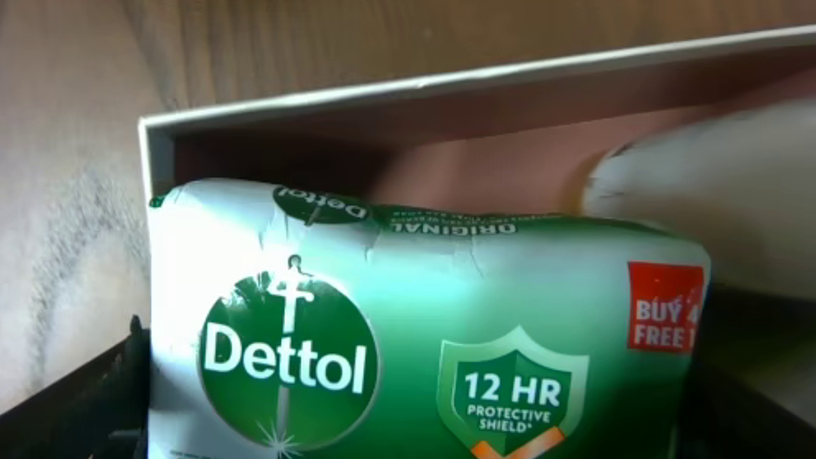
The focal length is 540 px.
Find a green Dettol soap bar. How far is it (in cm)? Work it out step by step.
Pixel: (400, 343)
Endpoints: (152, 330), (695, 333)
Size in the image = sqrt((695 - 152)^2 + (333 - 330)^2) = 543 px
Physical size ≈ 7.9 cm
Depth = focal length * physical size / size in the image = 540 * 7.9 / 543 = 7.9 cm
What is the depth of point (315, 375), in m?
0.07
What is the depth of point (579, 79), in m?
0.13
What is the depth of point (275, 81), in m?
0.20
